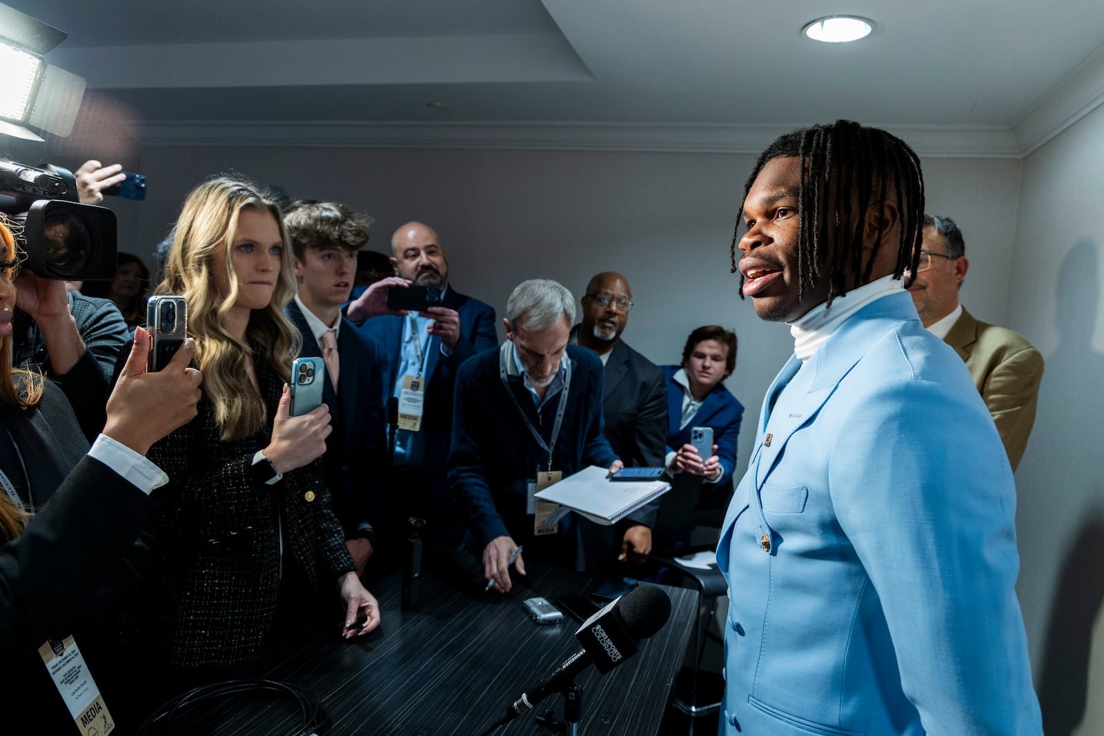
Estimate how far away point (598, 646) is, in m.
1.011
